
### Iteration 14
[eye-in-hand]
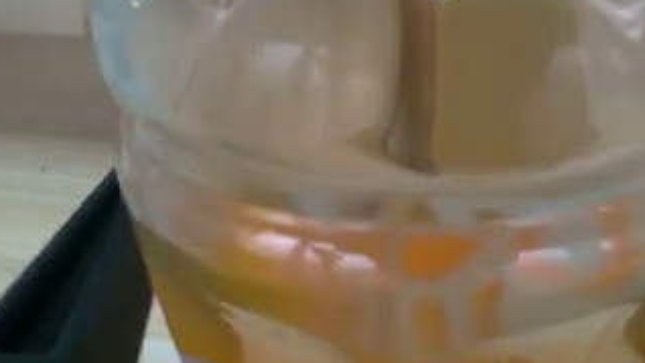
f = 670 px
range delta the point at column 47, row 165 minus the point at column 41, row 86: -3.1 inches.
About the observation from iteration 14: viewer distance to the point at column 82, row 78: 17.7 inches.

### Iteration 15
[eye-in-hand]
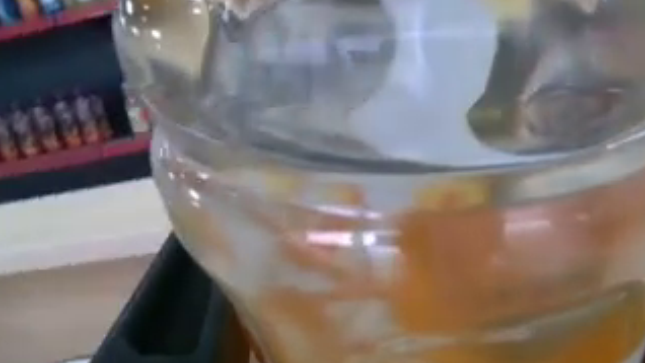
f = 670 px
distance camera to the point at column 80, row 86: 89.1 inches.
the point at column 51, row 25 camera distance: 77.3 inches.
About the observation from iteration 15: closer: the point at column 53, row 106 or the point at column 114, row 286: The point at column 114, row 286.

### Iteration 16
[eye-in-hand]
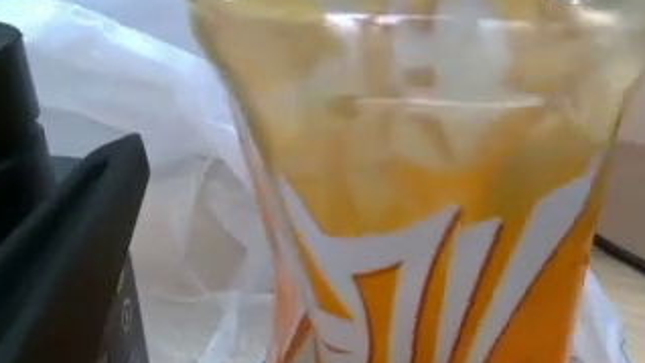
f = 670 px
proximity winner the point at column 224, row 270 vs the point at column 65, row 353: The point at column 65, row 353.

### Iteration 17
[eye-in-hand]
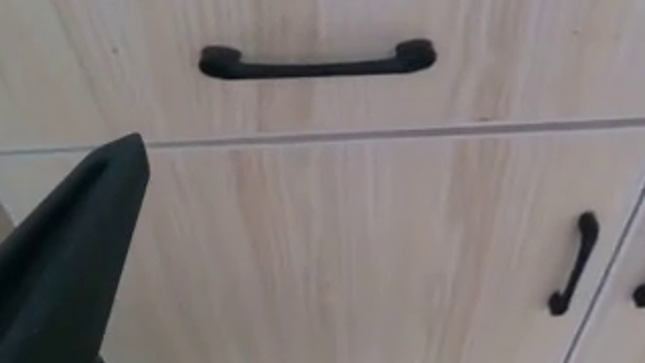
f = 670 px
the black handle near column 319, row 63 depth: 16.1 inches.
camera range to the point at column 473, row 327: 24.2 inches.
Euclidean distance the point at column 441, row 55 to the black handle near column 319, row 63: 3.0 inches.
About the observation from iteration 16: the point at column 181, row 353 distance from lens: 9.7 inches.
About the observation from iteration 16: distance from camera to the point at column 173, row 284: 10.7 inches.
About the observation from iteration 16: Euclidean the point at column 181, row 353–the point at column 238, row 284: 1.6 inches.
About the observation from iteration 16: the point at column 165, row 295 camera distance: 10.5 inches.
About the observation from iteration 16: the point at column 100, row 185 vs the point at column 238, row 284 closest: The point at column 100, row 185.
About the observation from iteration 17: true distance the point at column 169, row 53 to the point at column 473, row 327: 15.1 inches.
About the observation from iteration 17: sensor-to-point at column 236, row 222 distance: 20.3 inches.
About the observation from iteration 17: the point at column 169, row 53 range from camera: 15.8 inches.
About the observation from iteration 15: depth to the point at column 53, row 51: 87.8 inches.
